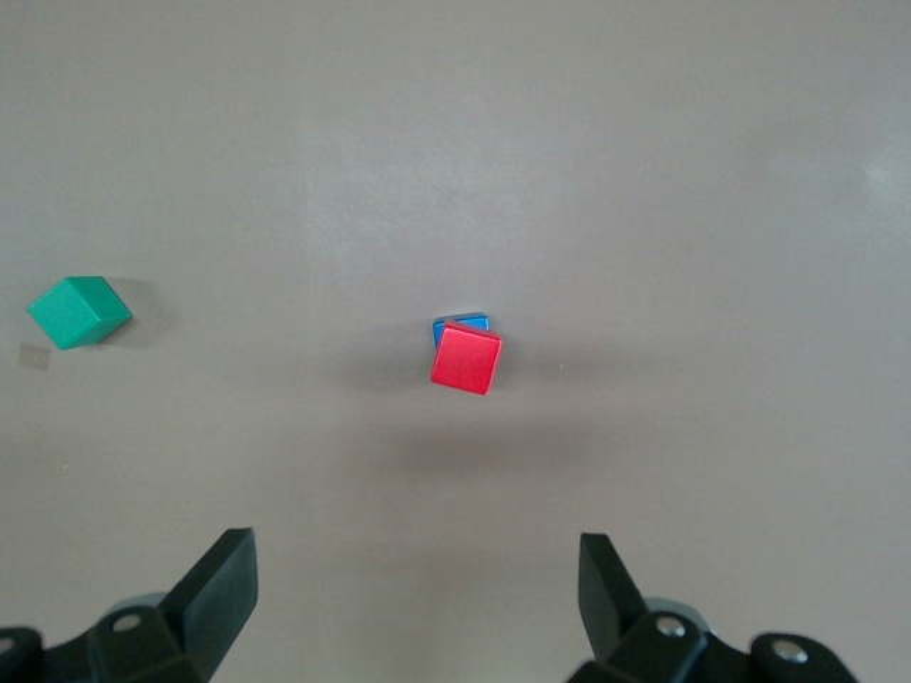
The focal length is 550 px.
<question>From where this photo was taken, how far away is the red block at (470,349)?
1. 77.2 cm
2. 45.0 cm
3. 15.3 cm
4. 26.3 cm</question>
<answer>2.</answer>
<question>Before the grasp: does the red block at (470,349) fit within a 3 cm grip aperture?
1. Yes
2. No</question>
<answer>2.</answer>
<question>Judging from the image, how far is the red block at (470,349) from the blue block at (478,320)?
1. 5.3 cm
2. 3.4 cm
3. 8.5 cm
4. 13.5 cm</question>
<answer>1.</answer>
